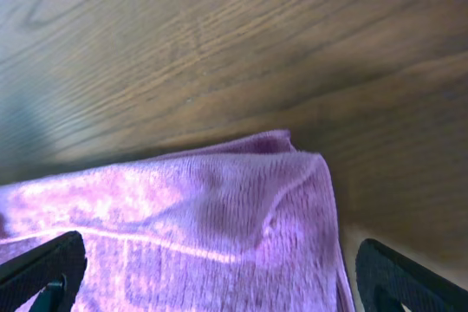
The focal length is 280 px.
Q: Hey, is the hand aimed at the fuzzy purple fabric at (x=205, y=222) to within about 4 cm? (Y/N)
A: Y
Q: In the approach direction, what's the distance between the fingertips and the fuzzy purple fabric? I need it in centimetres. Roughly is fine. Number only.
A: 5
